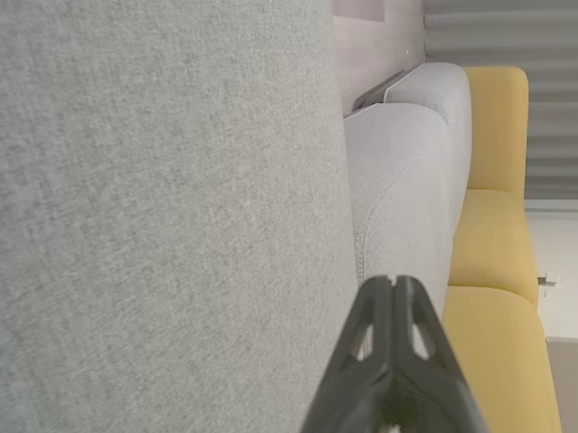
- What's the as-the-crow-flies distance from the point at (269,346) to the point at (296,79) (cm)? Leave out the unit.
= 15.9
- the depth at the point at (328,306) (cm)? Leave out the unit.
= 35.2
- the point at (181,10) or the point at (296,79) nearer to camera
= point at (181,10)
